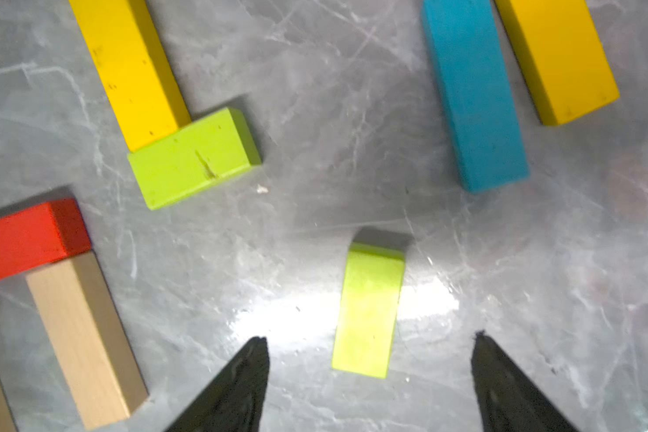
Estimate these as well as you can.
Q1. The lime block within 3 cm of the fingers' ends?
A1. No.

